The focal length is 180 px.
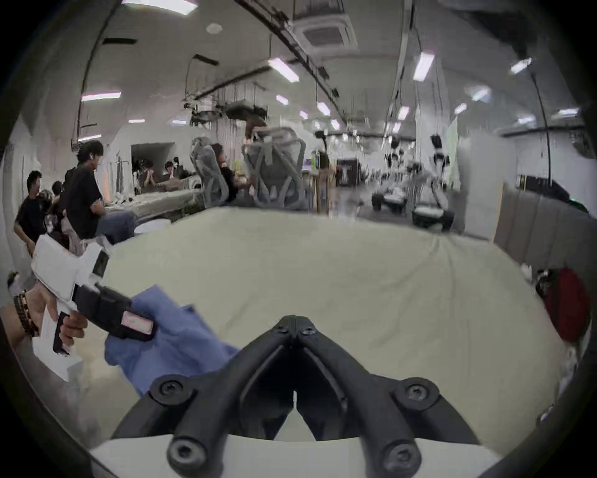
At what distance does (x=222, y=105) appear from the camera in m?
5.57

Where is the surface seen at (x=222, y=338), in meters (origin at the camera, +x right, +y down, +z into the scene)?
(-0.138, 0.178, 0.268)

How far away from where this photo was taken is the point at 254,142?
1137 mm

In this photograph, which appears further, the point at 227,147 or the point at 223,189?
the point at 227,147

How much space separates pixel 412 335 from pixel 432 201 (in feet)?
10.72

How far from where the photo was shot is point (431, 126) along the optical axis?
3.71 m

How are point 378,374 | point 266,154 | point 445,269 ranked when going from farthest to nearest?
1. point 266,154
2. point 445,269
3. point 378,374

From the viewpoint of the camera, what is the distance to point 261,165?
123.3cm

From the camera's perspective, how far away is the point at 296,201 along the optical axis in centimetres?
143.5

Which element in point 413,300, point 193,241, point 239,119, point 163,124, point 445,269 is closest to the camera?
point 413,300

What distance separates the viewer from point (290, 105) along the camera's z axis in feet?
19.55

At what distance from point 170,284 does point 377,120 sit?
313.05 inches

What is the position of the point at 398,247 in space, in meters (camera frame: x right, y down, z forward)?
(0.410, 0.035, 0.654)

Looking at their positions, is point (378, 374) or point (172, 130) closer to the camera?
point (378, 374)

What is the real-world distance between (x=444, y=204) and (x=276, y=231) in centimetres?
288.0

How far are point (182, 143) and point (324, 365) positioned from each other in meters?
8.00

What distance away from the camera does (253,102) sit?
18.708 feet

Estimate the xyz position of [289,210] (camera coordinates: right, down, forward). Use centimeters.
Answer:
(-7.4, -23.5, 146.0)

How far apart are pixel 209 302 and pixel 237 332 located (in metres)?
0.12

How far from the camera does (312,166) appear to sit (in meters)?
1.90

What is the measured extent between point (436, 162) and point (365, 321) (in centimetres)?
288.0

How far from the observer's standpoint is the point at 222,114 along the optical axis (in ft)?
19.31

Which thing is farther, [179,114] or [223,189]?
[179,114]
